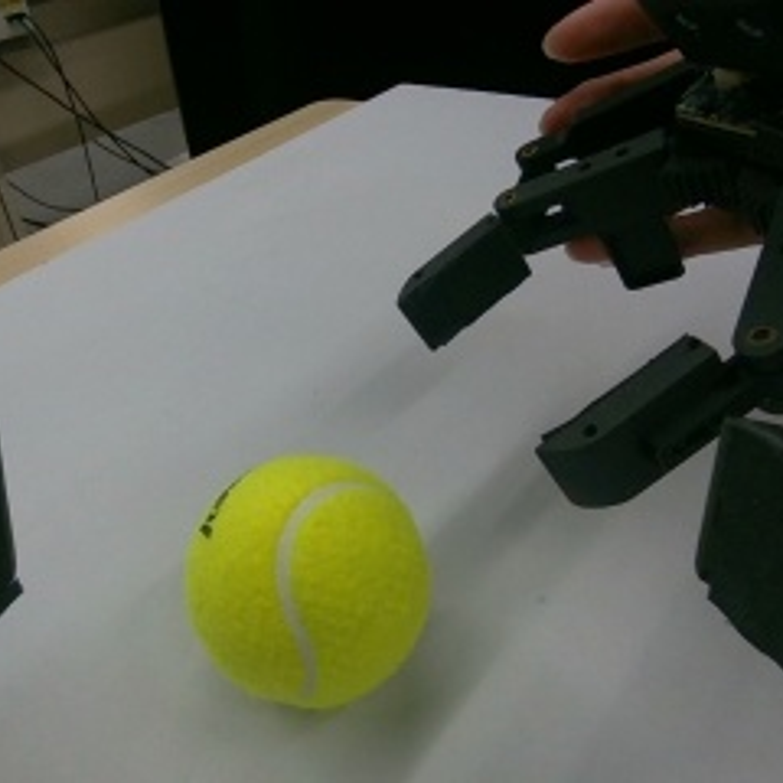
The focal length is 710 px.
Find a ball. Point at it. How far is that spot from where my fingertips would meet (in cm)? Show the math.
Where the fingertips would meet: pixel (357, 439), depth ≈ 11.4 cm
Ball: pixel (308, 579), depth ≈ 16.9 cm
Ahead = object depth − fingertip depth = 16.9 − 11.4 = 5.5 cm
Right of the fingertips ≈ -0.7 cm
Down from the fingertips ≈ 3.7 cm
Distance = √(ahead² + right² + down²) = √(5.5² + (-0.7)² + 3.7²) = 6.7 cm
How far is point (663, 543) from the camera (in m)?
0.238
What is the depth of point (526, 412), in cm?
29.8
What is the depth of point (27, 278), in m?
0.442
